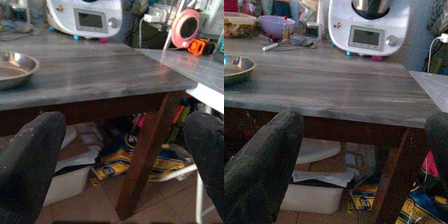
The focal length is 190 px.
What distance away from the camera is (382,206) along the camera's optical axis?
47.5cm

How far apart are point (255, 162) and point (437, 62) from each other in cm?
86.6

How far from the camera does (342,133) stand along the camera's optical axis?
0.37 m

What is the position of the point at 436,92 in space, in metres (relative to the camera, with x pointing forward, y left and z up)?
(0.457, -0.252, 0.050)

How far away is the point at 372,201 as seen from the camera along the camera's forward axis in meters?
0.79

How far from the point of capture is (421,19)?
79.2 cm

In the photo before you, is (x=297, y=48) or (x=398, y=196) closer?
(x=398, y=196)

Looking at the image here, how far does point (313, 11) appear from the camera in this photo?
78.6 centimetres

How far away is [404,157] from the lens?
1.261 feet

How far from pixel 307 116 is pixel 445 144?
275 millimetres

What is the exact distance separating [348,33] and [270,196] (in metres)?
0.65

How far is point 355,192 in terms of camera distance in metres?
0.85

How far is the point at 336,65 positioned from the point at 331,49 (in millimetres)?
170

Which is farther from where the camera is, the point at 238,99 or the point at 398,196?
the point at 398,196

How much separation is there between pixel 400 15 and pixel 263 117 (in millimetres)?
583

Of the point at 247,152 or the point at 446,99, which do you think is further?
the point at 446,99

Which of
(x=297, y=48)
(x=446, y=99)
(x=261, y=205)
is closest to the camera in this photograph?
(x=261, y=205)

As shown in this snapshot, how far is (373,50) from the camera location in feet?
2.06

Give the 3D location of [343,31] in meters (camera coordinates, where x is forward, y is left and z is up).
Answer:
(0.639, -0.026, 0.273)

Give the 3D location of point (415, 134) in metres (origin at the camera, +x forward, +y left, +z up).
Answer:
(0.348, -0.149, -0.043)

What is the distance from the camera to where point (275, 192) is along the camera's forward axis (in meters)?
0.07

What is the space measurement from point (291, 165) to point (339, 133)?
0.28m

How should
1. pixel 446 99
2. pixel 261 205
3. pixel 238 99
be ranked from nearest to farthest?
pixel 261 205 < pixel 238 99 < pixel 446 99
